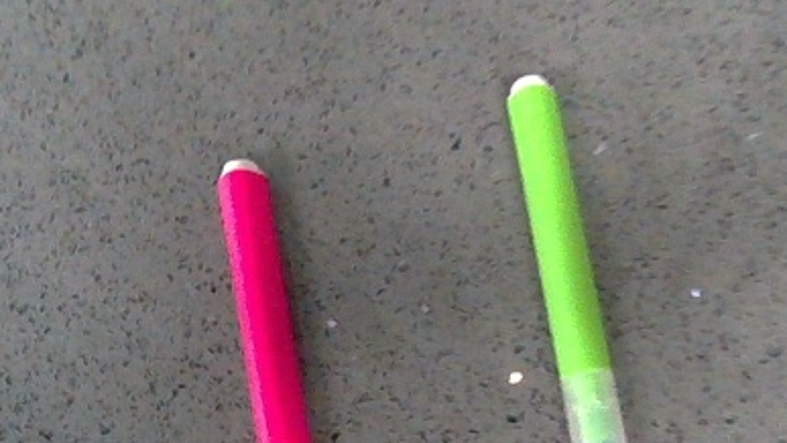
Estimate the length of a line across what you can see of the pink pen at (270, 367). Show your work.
True size ≈ 1.6 cm
Edge pixels: (246, 371), (298, 363)
Size in the image = sqrt((298 - 246)^2 + (371 - 363)^2) = 53 px
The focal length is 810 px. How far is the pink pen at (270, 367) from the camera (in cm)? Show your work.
Depth = focal length * true size / size in the image = 810 * 1.6 / 53 = 24.5 cm
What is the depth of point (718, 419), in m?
0.232
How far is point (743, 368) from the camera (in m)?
0.235
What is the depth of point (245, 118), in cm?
28.0
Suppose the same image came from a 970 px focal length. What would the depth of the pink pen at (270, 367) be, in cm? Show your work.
Depth = focal length * true size / size in the image = 970 * 1.6 / 53 = 29.3 cm
